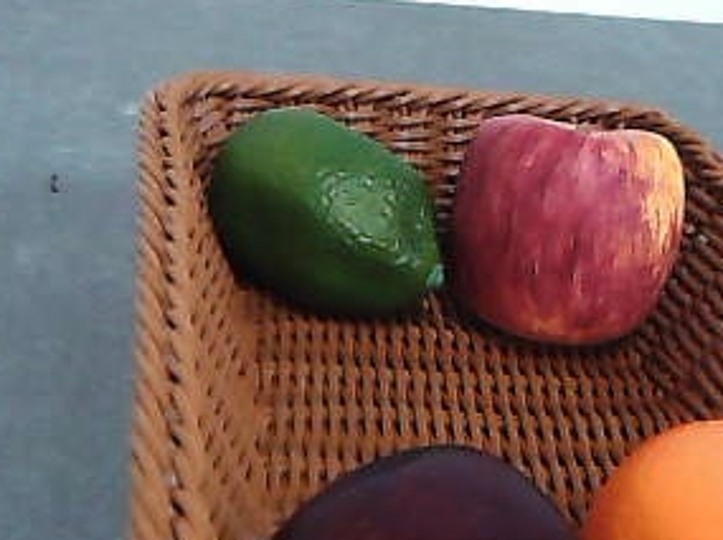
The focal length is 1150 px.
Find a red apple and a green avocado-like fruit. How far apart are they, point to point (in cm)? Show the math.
Red apple: pixel (566, 214), depth ≈ 33.5 cm
Green avocado-like fruit: pixel (323, 219), depth ≈ 34.8 cm
Gap across the image ≈ 7.0 cm
Depth gap = 34.8 - 33.5 = 1.3 cm
Distance = √(gap across the image² + depth gap²) = √(7.0² + 1.3²) = 7.1 cm
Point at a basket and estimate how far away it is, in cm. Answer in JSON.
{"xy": [262, 399], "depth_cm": 33.4}
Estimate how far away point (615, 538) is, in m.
0.235
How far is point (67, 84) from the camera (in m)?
0.544
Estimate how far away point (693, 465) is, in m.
0.238
